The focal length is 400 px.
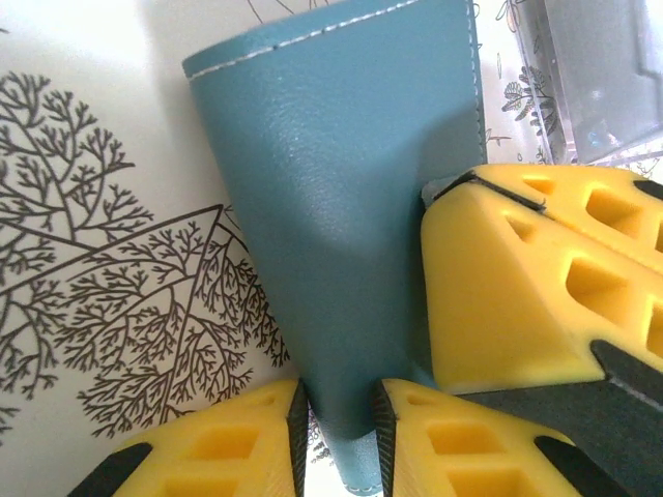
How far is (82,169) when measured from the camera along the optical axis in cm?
6.5

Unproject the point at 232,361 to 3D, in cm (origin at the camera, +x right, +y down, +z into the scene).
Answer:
(-2.2, 2.4, 8.7)

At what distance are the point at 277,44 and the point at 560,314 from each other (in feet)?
0.20

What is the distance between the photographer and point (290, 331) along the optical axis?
0.09m

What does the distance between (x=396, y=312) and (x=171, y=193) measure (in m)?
0.05

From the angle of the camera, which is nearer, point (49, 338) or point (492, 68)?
point (49, 338)

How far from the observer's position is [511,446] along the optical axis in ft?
0.20

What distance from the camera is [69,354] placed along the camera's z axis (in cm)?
6.7

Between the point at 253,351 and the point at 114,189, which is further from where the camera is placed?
the point at 253,351

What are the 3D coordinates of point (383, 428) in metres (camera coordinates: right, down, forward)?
(0.010, 0.037, 0.084)

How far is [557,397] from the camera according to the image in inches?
2.50

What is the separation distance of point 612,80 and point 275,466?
168 mm

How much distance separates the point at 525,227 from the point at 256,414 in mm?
60

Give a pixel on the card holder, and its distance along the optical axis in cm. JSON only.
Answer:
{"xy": [332, 207], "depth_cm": 7.5}

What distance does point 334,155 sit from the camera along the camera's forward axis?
0.240 ft

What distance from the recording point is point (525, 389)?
0.222 feet

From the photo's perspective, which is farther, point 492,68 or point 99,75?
point 492,68

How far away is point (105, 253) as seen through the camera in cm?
6.8
